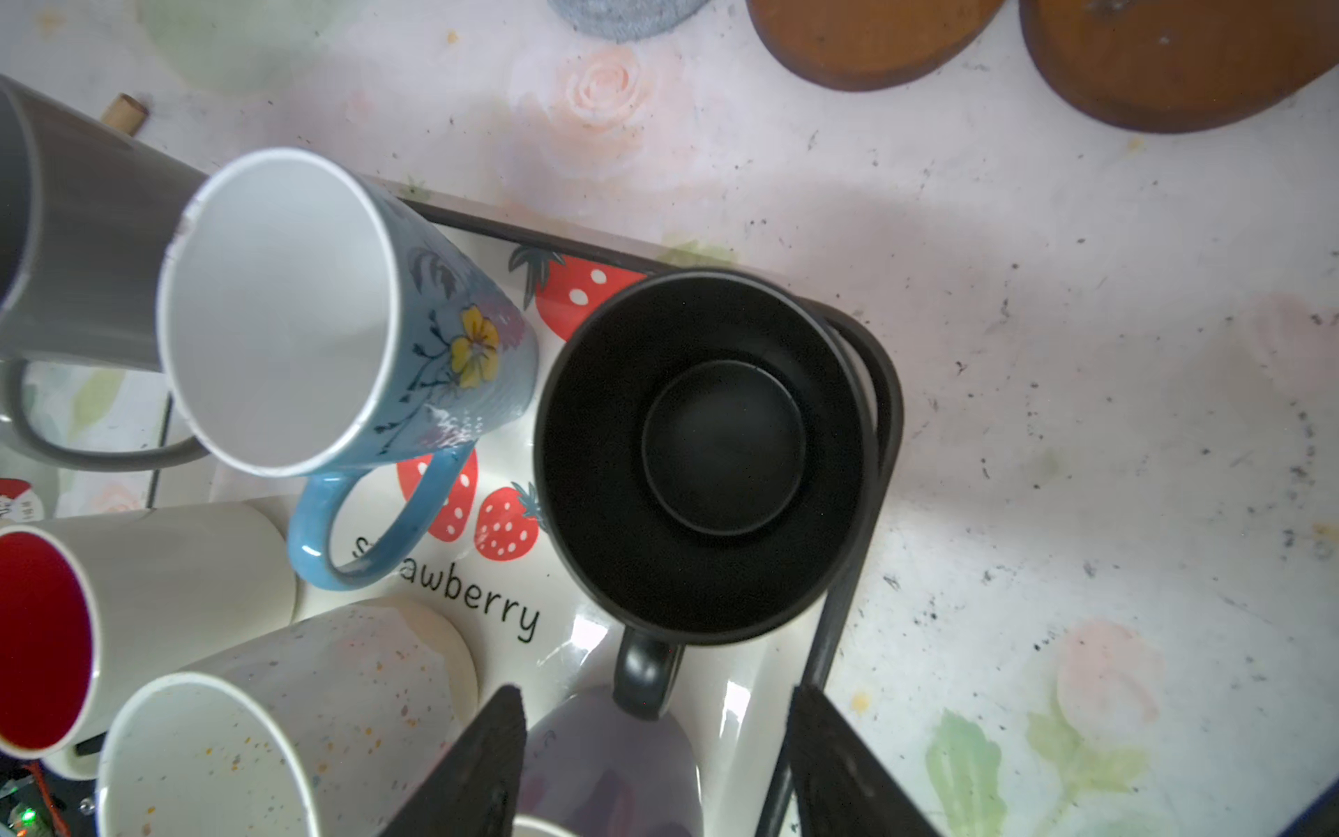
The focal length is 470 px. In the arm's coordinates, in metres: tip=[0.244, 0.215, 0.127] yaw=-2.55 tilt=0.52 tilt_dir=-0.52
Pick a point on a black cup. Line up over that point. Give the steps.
Black cup: pixel (704, 434)
Going straight down, the gripper lands at: (682, 640)
Gap right in the image ≈ -0.003 m
Gap up in the image ≈ 0.053 m
Image right, in the arm's axes = (cos(yaw), sin(yaw)) = (cos(-2.55), sin(-2.55)) = (-0.830, -0.558)
Image up, in the arm's axes = (-sin(yaw), cos(yaw)) = (0.558, -0.830)
Move = gap right × image right + gap up × image up = -0.003 × (-0.830, -0.558) + 0.053 × (0.558, -0.830) = (0.032, -0.042) m
Target = tip + move = (0.244, 0.215) + (0.032, -0.042) = (0.276, 0.173) m
Distance to move = √(0.032² + (-0.042)²) = 0.053 m
Lined up before moving (within 0.02 m)? 0.053 ≥ 0.02, so no
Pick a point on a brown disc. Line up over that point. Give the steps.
Brown disc: pixel (1160, 65)
Going straight down, the gripper lands at: (682, 640)
Gap right in the image ≈ 0.155 m
Gap up in the image ≈ 0.173 m
Image right, in the arm's axes = (cos(yaw), sin(yaw)) = (cos(-2.55), sin(-2.55)) = (-0.830, -0.558)
Image up, in the arm's axes = (-sin(yaw), cos(yaw)) = (0.558, -0.830)
Move = gap right × image right + gap up × image up = 0.155 × (-0.830, -0.558) + 0.173 × (0.558, -0.830) = (-0.032, -0.230) m
Target = tip + move = (0.244, 0.215) + (-0.032, -0.230) = (0.212, -0.015) m
Distance to move = √((-0.032)² + (-0.230)²) = 0.232 m
Lined up before moving (within 0.02 m)? 0.232 ≥ 0.02, so no
